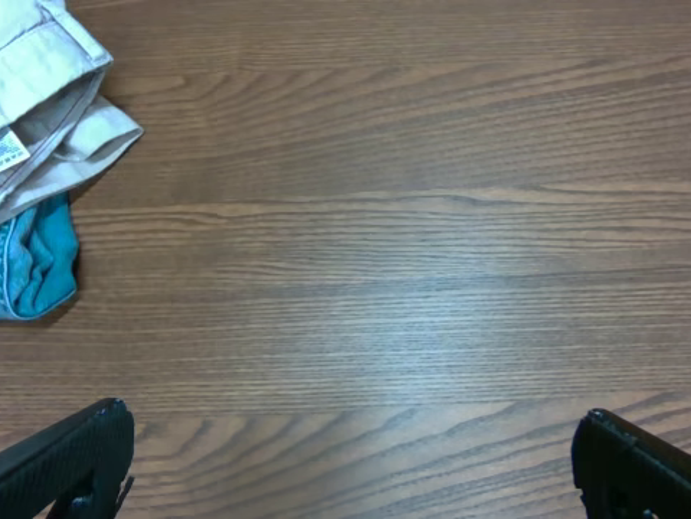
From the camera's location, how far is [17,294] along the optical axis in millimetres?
312

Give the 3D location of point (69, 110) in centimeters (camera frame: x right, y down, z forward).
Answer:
(-20.5, -11.1, 35.0)

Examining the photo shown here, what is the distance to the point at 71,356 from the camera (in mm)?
334

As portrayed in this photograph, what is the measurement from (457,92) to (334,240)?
16.9 cm

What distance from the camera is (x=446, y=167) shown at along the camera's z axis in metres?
0.375

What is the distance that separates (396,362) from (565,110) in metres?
0.257

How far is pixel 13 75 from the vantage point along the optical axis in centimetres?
30.7

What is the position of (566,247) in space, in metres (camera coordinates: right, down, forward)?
(0.169, -0.009, 0.353)

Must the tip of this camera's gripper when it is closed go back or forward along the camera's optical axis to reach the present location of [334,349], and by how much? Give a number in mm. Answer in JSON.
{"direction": "forward", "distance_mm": 238}

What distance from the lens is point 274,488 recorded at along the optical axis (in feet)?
1.005

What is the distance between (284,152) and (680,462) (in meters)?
0.350

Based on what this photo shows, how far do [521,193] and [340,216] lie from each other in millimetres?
145

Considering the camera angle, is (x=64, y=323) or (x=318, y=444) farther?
(x=64, y=323)

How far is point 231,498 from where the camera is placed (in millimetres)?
305

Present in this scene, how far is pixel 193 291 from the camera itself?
347mm

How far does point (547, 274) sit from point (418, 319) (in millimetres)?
104

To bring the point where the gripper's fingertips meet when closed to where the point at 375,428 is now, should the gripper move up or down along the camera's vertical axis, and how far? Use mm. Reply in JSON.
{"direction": "down", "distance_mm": 81}

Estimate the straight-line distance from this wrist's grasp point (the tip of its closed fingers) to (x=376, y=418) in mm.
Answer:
236

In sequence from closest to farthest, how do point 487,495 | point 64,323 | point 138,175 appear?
point 487,495 < point 64,323 < point 138,175

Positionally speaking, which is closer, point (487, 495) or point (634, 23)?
point (487, 495)

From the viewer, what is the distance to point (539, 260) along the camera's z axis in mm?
351

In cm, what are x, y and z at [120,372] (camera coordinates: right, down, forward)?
(-15.8, 7.9, 33.0)

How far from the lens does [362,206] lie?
0.366 meters

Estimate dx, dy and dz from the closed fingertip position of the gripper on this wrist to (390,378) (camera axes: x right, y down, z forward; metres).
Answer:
(0.030, 0.049, 0.231)

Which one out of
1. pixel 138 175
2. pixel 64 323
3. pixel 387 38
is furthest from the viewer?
pixel 387 38

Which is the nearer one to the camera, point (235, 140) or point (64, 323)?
point (64, 323)

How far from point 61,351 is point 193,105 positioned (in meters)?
0.217
